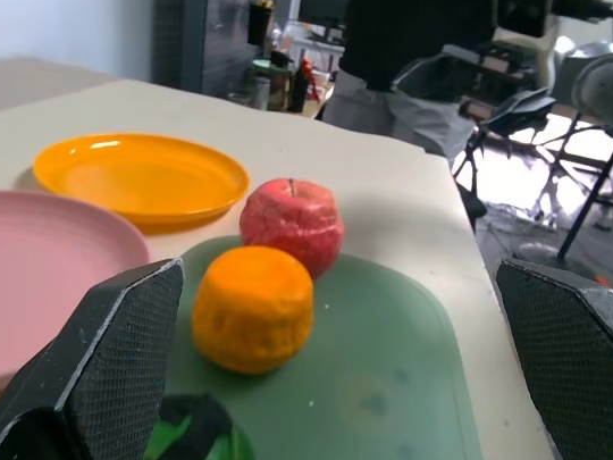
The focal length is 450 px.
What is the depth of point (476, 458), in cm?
23.3
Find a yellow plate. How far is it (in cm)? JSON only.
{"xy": [156, 180], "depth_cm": 46.1}
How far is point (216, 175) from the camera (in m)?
0.49
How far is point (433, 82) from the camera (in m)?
0.37
